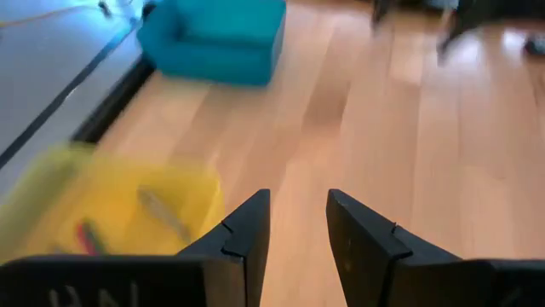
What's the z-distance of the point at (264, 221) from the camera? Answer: 8.4 cm.
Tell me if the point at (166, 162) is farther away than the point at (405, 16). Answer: No.
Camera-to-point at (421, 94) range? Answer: 37.2 cm.
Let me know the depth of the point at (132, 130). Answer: 35.3 cm.
